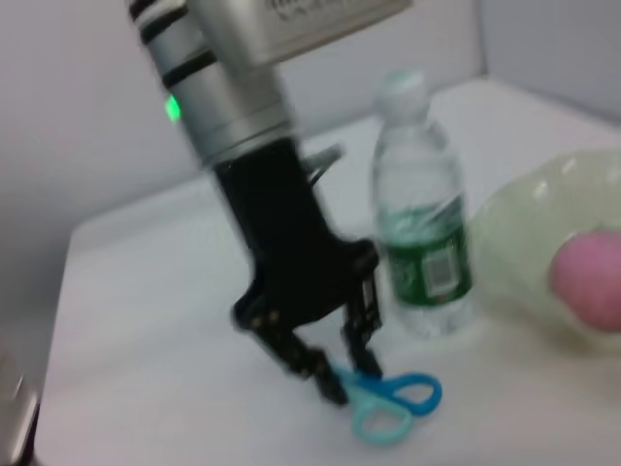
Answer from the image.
(1) Getting the bottle to the pale fruit plate at x=568, y=198 means moving it which way on screen, right or left?
Solution: right
(2) Toward the pale fruit plate at x=568, y=198 in the image: is the scissors moved up or down?
Solution: up
(3) Ignoring horizontal offset, is the bottle down or up from the scissors in the frame?
Solution: up
(4) Check this for me: is the bottle narrower than 30 mm?
Solution: No.
(5) Please say whether the scissors appears left or right of the pale fruit plate at x=568, y=198 in the photo.
Solution: left
